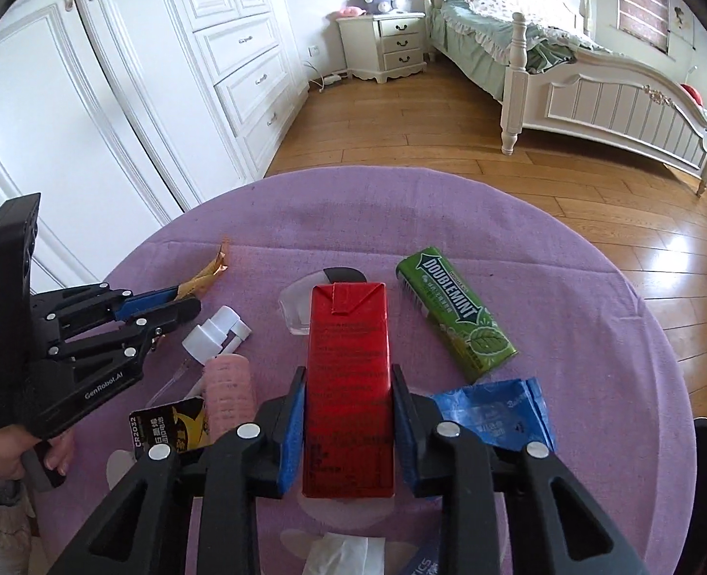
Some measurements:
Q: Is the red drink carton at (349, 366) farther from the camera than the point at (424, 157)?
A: no
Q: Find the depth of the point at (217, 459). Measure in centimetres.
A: 6.2
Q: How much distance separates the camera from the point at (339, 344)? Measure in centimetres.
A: 11.3
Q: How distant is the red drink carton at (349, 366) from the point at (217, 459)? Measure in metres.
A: 0.059
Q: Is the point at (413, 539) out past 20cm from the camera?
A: no
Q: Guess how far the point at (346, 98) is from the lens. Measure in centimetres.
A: 181.5
